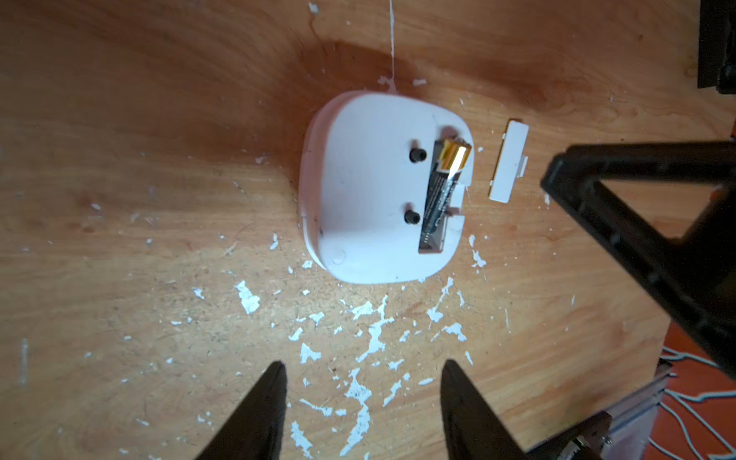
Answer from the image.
how far is the white alarm at pixel (x=361, y=193) from the black battery at pixel (x=442, y=193) in real life
A: 65 mm B: 44 mm C: 138 mm D: 94 mm
B
Give the depth of the white alarm at pixel (x=361, y=193) relative to the camera.
A: 76 mm B: 44 mm C: 130 mm
C
how far is it the loose white battery cover at pixel (x=507, y=162) to the surface at (x=286, y=95)
A: 38 mm B: 168 mm C: 80 mm D: 354 mm
B
